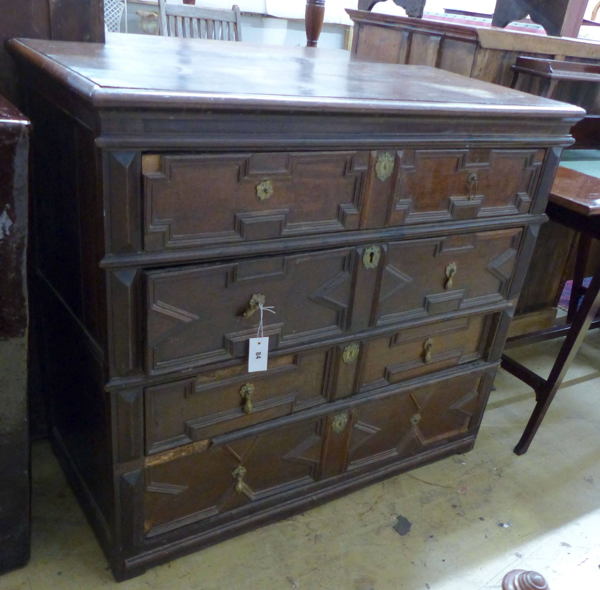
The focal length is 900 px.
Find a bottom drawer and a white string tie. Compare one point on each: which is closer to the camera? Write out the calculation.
Bottom drawer: at (307, 452), depth ≈ 181.5 cm
White string tie: at (260, 325), depth ≈ 157.7 cm
Comparison: 157.7 < 181.5
Answer: white string tie
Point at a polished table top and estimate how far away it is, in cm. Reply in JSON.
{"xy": [269, 80], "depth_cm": 154.7}
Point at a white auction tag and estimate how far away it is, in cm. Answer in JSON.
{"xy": [258, 354], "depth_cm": 159.2}
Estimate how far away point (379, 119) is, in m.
1.513
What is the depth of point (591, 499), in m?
2.031
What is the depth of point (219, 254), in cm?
146.9
